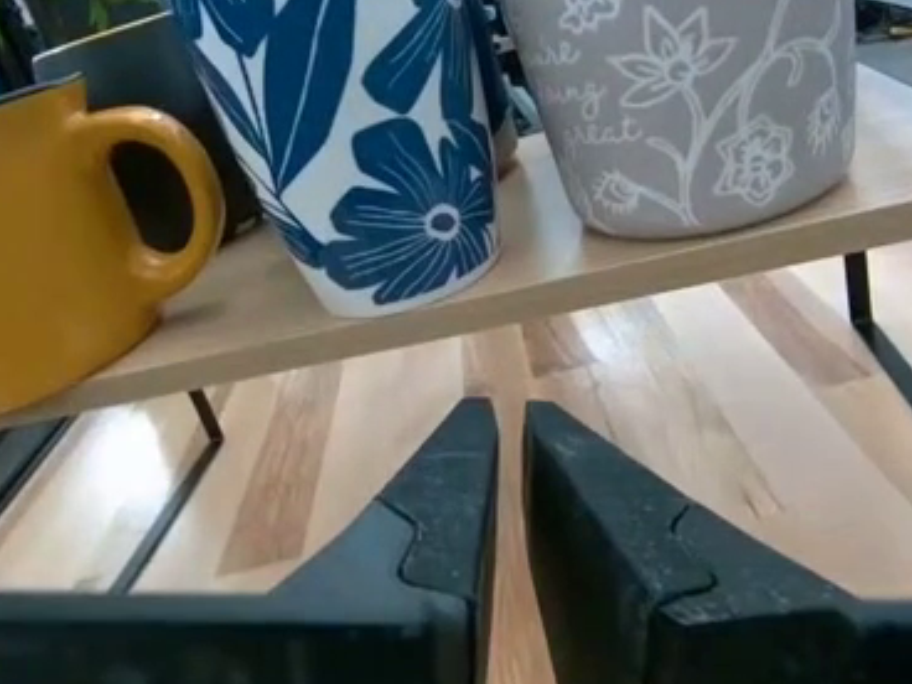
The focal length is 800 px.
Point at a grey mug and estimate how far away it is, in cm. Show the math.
Pixel: (685, 58)
Edges: (519, 47), (856, 37)
Size in pixels = sqrt((856 - 519)^2 + (47 - 37)^2) = 337 px
Physical size ≈ 9.3 cm
Distance = focal length * physical size / size in pixels = 800 * 9.3 / 337 = 22.1 cm
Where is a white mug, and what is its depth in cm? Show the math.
Pixel: (350, 120)
Edges: (239, 164), (478, 82)
Size in pixels = sqrt((478 - 239)^2 + (164 - 82)^2) = 253 px
Physical size ≈ 7.7 cm
Distance = focal length * physical size / size in pixels = 800 * 7.7 / 253 = 24.3 cm
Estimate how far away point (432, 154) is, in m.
0.238
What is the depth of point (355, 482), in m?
0.437
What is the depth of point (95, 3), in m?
0.628
